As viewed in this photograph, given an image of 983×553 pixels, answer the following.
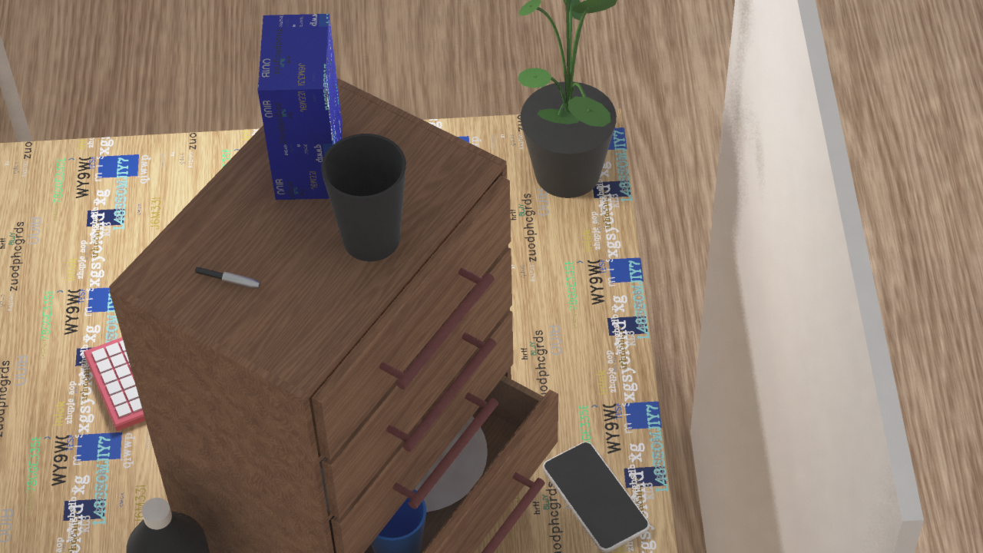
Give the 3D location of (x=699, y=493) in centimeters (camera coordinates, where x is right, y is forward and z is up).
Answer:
(35.9, 358.9, -37.5)

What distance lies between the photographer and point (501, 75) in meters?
4.20

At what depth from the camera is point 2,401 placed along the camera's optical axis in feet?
8.79

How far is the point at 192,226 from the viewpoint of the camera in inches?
82.72

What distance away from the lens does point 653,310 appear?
383.6 centimetres

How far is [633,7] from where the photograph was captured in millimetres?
4305

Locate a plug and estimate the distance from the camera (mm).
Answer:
[230, 278], 2049 mm

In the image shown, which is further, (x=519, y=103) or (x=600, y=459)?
(x=519, y=103)

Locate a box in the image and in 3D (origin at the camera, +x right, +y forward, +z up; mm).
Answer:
[299,101], at (-185, 2001, 168)

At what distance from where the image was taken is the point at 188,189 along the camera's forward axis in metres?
2.89

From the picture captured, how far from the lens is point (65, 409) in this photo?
2671 millimetres

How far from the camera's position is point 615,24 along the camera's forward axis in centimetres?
427.6

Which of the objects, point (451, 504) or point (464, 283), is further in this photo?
point (451, 504)

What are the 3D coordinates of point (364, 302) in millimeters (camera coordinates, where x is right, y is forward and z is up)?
(-125, 2040, -25)

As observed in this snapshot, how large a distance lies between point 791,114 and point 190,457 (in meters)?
0.79

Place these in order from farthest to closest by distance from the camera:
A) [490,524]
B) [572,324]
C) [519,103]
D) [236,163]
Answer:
[519,103], [572,324], [490,524], [236,163]

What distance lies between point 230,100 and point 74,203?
4.329 ft

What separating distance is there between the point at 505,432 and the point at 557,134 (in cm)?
48.2

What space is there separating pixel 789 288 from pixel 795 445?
19.1 centimetres
